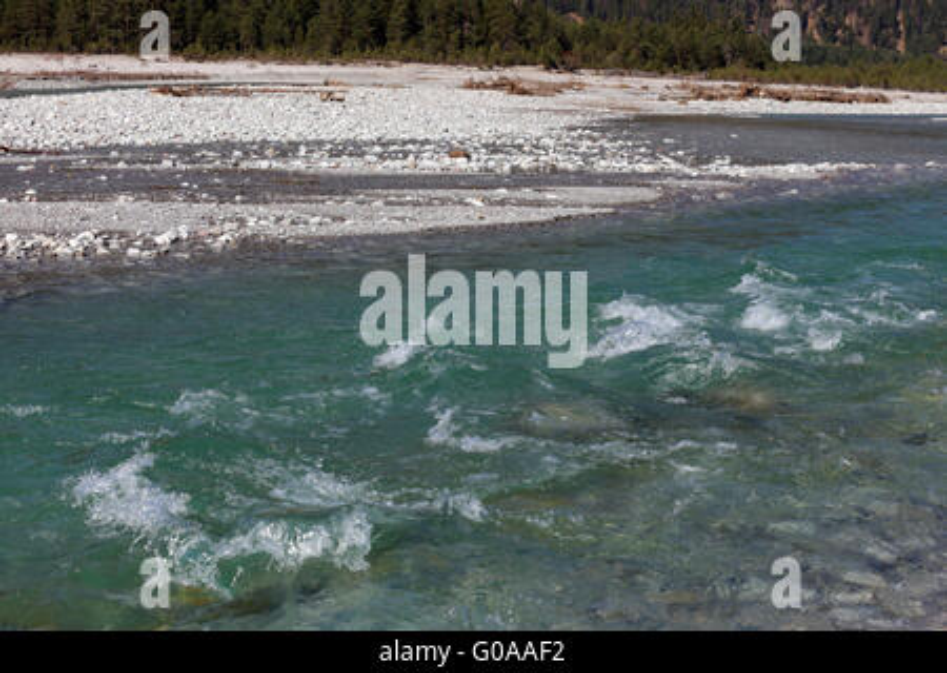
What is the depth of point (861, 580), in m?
7.21
